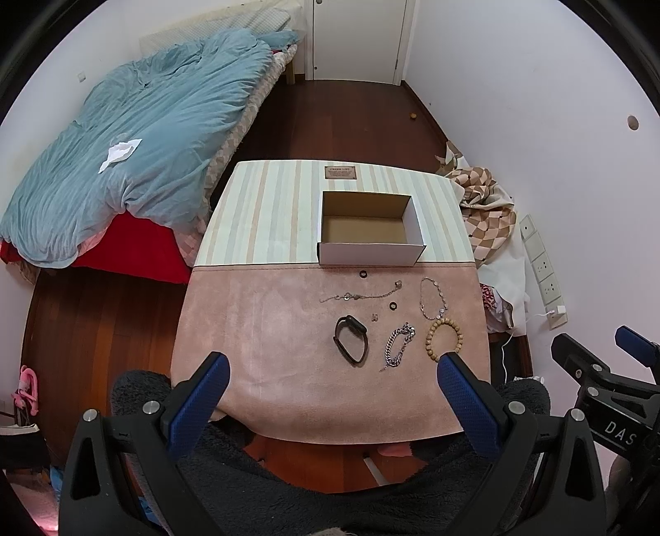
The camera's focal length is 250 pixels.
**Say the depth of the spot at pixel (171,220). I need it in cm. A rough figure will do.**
46 cm

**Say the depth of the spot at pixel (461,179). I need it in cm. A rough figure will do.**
83 cm

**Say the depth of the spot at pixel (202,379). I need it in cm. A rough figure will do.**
8 cm

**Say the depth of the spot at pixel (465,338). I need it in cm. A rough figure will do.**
40 cm

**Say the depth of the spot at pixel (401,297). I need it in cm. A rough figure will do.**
43 cm

